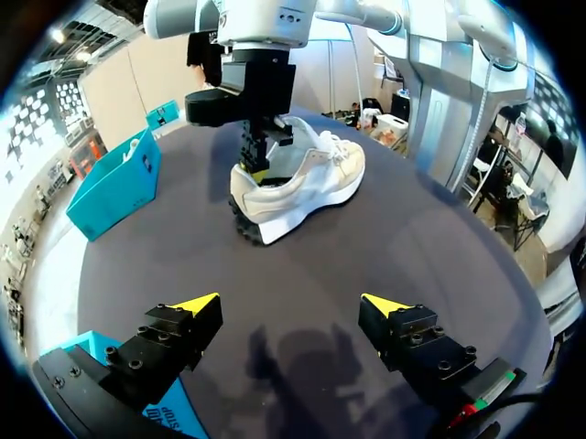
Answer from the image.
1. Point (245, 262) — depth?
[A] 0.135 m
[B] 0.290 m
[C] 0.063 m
B
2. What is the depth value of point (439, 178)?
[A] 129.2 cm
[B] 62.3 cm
B
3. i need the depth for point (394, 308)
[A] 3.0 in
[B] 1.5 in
A
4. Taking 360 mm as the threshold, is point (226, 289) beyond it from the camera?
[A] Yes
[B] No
B
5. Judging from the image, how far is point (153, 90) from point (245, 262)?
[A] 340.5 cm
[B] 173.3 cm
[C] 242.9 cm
C
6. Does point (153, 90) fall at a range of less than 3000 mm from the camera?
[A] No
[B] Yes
B
